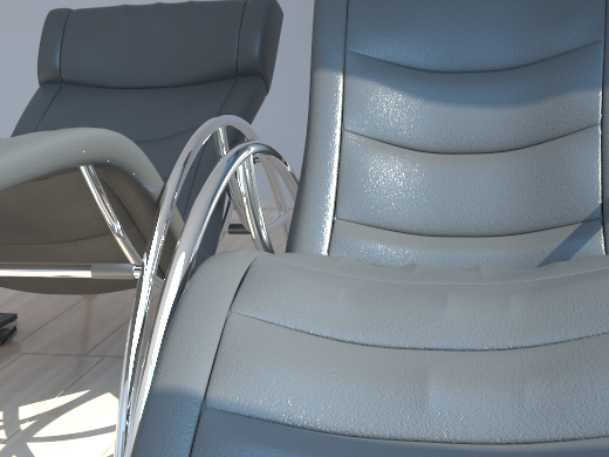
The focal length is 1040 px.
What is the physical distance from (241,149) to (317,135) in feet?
1.30

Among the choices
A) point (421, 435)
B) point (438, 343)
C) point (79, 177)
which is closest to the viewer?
point (421, 435)

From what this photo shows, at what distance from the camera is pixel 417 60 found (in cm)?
231

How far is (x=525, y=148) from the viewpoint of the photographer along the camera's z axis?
218cm

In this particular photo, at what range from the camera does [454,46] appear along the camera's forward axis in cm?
231

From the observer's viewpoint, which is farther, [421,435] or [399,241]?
[399,241]

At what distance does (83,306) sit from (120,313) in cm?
17

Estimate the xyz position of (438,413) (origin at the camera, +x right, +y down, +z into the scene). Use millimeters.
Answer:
(154, 212, 1194)

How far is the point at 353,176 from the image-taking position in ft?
7.14

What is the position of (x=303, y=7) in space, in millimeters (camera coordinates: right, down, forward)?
(-7, -1007, 4877)

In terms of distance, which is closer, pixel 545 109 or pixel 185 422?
pixel 185 422

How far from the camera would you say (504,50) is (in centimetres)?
229

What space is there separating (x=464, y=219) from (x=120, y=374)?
107 cm

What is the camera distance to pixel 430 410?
1.20m

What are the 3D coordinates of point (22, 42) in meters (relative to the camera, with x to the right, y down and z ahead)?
(-1.40, -0.92, 5.16)

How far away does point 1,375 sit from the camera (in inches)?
107

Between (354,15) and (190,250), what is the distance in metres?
1.00

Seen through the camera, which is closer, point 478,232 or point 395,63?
point 478,232

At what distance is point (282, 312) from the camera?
1363 mm

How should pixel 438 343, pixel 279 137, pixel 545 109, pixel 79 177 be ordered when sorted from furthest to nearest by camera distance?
pixel 279 137
pixel 545 109
pixel 79 177
pixel 438 343

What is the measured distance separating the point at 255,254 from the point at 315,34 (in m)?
0.91

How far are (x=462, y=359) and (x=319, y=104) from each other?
1.07m

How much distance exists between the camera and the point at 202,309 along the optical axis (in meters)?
1.36
